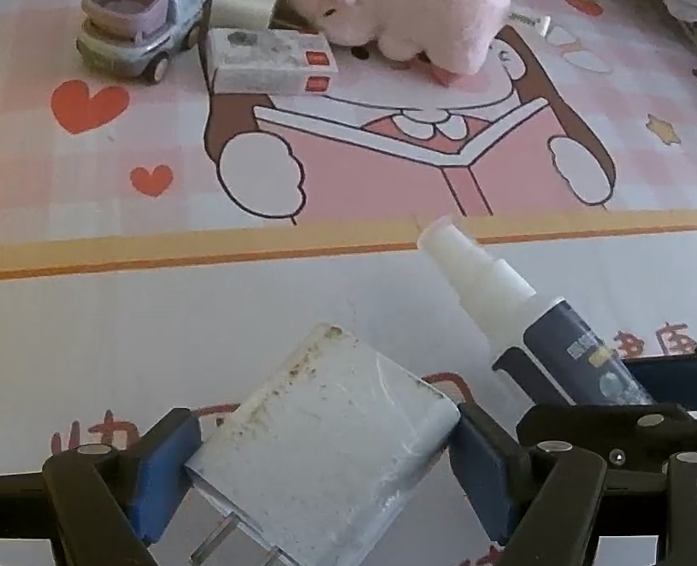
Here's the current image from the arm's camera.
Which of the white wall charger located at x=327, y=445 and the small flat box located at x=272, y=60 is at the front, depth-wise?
The white wall charger
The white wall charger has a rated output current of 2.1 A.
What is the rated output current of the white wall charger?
Its rated output current is 2.1 A.
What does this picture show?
A gripper holds a scuffed white wall charger above a cartoon-printed surface, with a spray bottle, a small box, a toy truck and a pink plush toy nearby.
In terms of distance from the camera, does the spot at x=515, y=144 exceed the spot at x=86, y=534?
Yep
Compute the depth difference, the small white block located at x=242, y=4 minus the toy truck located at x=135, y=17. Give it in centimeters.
4.2 cm
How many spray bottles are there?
There is one spray bottle.
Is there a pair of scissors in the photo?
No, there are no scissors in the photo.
